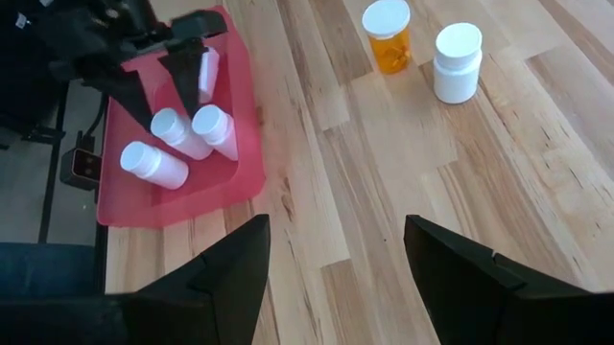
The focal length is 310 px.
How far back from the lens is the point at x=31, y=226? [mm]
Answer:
approx. 1824mm
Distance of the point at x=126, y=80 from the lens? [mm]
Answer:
approx. 337mm
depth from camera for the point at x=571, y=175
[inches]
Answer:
approx. 10.1in
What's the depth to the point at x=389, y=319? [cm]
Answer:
approx. 26.8cm
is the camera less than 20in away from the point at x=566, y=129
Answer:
yes
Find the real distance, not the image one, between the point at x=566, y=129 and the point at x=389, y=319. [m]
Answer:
approx. 0.226m
